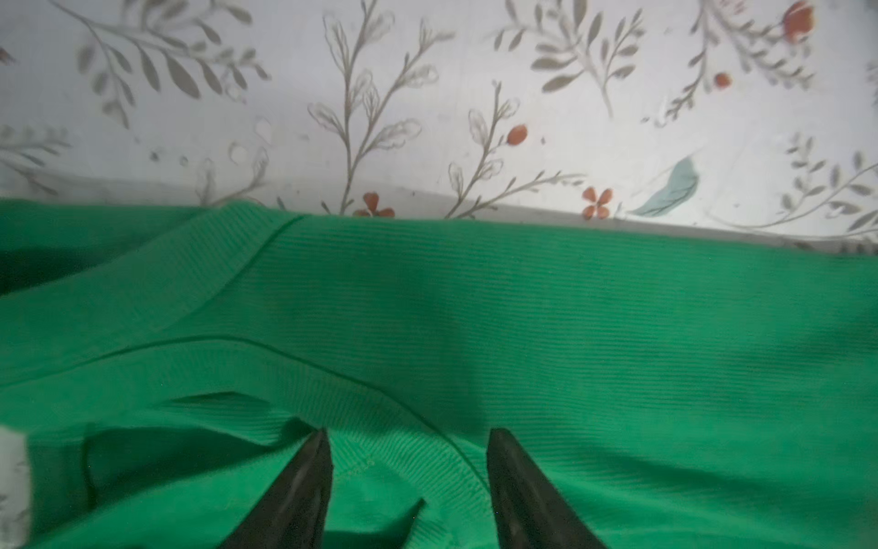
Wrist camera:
Which way and how far, horizontally and vertically, to line the fingers up with the green cloth at 675,364 (centimetres)? Use signs: + is right and up.
(9.7, 0.9)
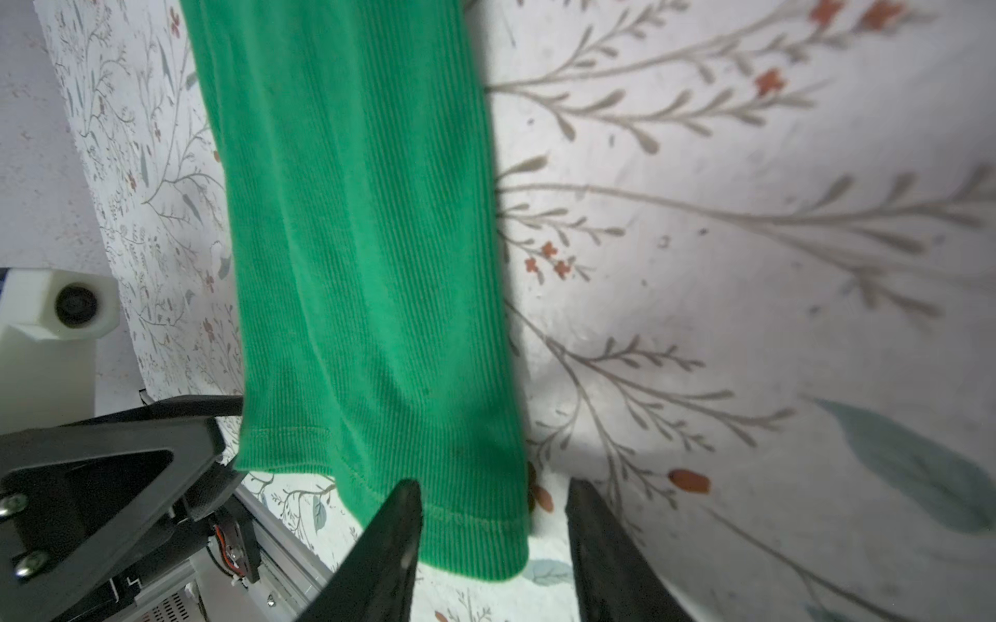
Which way and how far, horizontally and vertically, to line the fingers up with the green fabric at 344,98 (centimetres)? Positive means right and up.
(-4.5, 9.2)
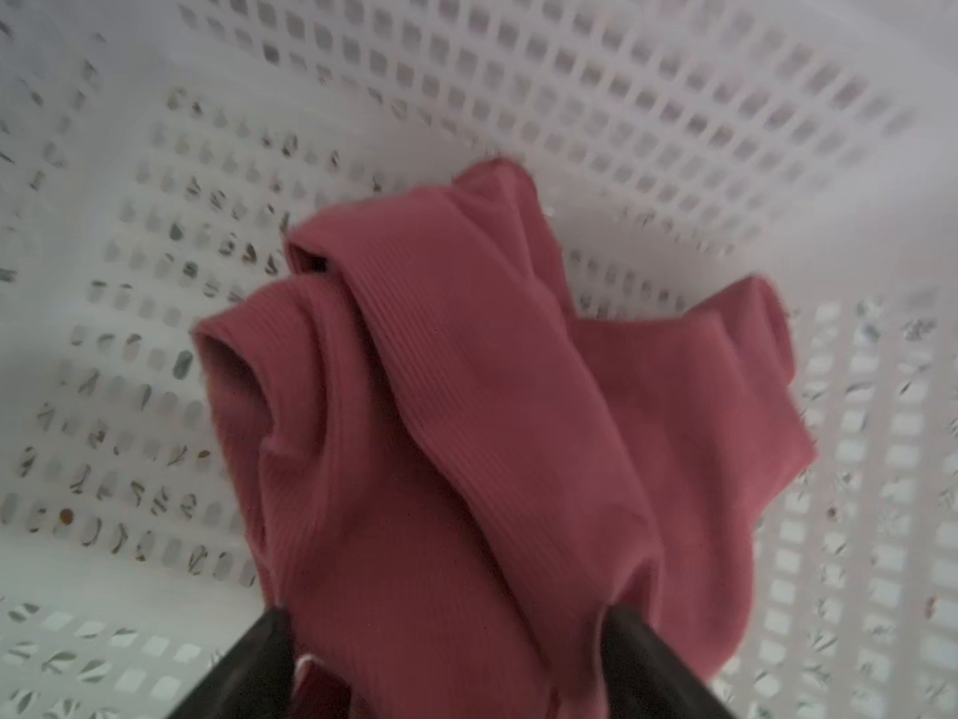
Which way and how far, horizontally and vertically, to line the fingers up with the white basket at 735,124 (centimetres)? Use signs: + is right and up.
(9.7, 9.1)
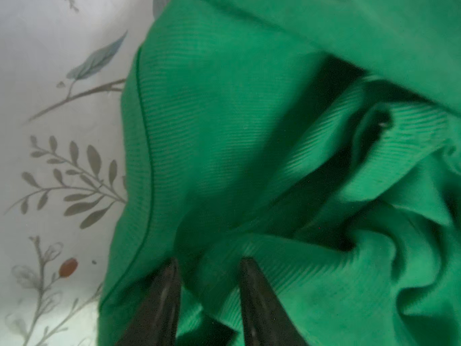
Which way and how far, horizontally and vertically, to line the fingers up with the green cloth at 340,139 (centimetres)? Positive means right and up.
(6.1, 4.1)
